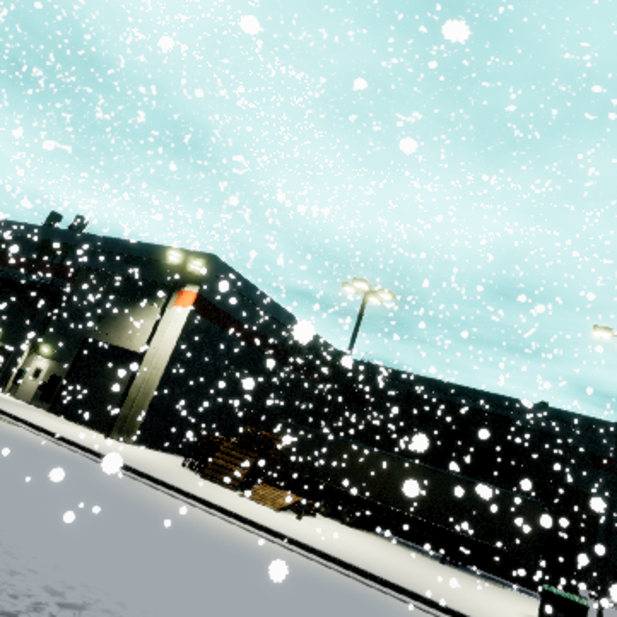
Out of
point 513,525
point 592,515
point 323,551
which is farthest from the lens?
point 592,515

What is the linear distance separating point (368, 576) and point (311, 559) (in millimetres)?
1697

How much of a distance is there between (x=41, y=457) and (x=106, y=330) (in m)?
15.7

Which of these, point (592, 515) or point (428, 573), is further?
point (592, 515)

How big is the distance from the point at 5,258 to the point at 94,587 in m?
37.6

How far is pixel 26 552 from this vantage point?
9.76 m

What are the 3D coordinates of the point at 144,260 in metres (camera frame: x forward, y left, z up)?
(34.84, 10.22, 3.20)

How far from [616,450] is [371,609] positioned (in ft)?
34.8

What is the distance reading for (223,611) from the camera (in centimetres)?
1025

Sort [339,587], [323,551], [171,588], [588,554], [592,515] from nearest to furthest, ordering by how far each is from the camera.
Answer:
1. [171,588]
2. [339,587]
3. [323,551]
4. [592,515]
5. [588,554]

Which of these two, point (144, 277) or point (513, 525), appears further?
point (144, 277)

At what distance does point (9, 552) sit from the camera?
9504 millimetres

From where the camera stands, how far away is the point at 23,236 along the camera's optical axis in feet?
135

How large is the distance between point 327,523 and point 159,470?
7554 mm

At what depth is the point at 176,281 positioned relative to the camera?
30.5 meters

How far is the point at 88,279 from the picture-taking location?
120 feet

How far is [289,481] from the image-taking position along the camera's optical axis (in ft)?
110

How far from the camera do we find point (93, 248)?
37073 mm

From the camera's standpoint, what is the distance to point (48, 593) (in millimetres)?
8454

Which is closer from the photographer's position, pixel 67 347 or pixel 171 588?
pixel 171 588

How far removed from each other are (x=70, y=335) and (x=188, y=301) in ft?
28.4

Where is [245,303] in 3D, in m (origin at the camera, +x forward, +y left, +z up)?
(36.32, 4.03, 0.54)

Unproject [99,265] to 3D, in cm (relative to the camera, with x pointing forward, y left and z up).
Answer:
(3637, 1350, 300)
